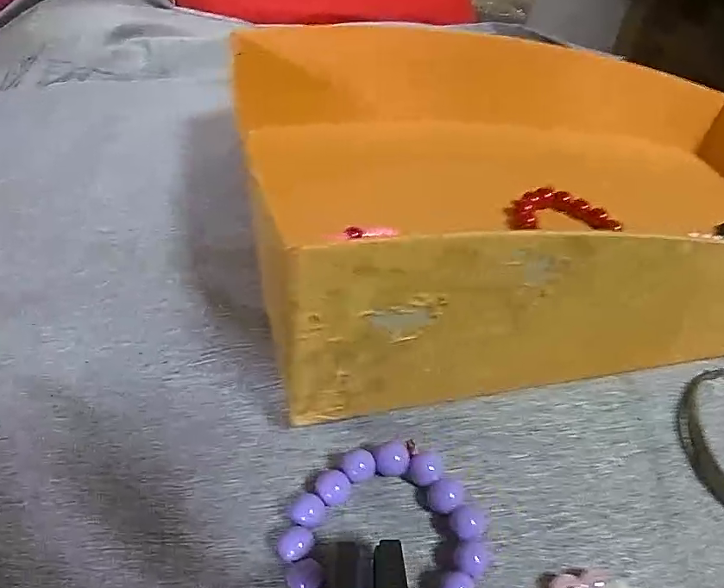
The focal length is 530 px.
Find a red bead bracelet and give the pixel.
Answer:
[563, 209]

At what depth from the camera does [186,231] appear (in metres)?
0.219

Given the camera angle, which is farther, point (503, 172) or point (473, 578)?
point (503, 172)

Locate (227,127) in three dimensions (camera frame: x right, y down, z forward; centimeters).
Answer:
(-7.9, -10.3, 30.2)

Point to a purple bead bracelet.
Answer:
(430, 488)

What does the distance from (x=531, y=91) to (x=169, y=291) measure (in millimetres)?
244

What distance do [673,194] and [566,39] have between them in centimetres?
82.8

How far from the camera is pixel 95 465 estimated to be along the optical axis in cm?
13.6

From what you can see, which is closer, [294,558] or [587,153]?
[294,558]

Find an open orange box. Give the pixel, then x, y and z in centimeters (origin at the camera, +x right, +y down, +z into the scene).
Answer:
(532, 320), at (4.6, 0.6, 13.7)

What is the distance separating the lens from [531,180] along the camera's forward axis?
266 millimetres

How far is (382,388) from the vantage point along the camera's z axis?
0.141 metres

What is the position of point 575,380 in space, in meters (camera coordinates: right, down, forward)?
(0.071, 0.026, 0.165)

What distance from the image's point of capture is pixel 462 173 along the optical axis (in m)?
0.261

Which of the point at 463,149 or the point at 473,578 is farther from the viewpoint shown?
the point at 463,149

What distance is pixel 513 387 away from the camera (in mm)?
157

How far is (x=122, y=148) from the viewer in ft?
0.911

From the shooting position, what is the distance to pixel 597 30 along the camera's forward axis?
3.039 ft

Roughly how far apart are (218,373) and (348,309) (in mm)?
66

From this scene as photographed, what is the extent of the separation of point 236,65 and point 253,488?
21.3 cm
